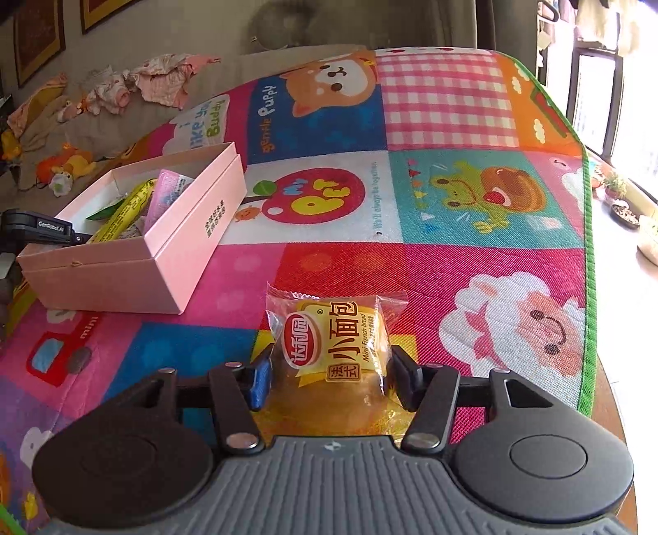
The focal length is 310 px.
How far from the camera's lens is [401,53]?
0.394m

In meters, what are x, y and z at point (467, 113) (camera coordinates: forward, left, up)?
(0.364, -0.190, 0.235)

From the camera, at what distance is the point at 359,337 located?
11.5cm

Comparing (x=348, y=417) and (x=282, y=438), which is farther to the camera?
(x=348, y=417)

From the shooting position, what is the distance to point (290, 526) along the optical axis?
35 millimetres

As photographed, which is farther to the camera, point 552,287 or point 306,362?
point 552,287

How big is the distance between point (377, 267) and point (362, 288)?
26 millimetres

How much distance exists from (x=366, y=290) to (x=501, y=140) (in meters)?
0.334

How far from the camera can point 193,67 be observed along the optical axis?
0.864 m

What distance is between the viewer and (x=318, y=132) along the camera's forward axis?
15.54 inches

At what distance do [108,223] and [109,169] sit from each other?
331 millimetres

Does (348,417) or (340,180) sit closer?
(348,417)

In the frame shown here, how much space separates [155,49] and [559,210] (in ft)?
5.349

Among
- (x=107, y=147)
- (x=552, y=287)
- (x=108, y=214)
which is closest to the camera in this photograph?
(x=552, y=287)

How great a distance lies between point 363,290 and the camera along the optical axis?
0.217m

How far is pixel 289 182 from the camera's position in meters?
0.366

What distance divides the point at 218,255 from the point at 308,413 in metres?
0.192

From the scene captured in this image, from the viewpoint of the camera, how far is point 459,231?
10.51 inches

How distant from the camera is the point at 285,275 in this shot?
0.235 metres

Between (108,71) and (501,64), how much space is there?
1716 millimetres

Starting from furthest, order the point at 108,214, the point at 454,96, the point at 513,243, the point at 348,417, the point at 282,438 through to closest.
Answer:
the point at 454,96 → the point at 108,214 → the point at 513,243 → the point at 348,417 → the point at 282,438

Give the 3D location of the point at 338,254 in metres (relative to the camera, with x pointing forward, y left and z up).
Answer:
(0.250, -0.003, 0.019)

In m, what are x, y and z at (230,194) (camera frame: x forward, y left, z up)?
(0.303, 0.109, 0.087)
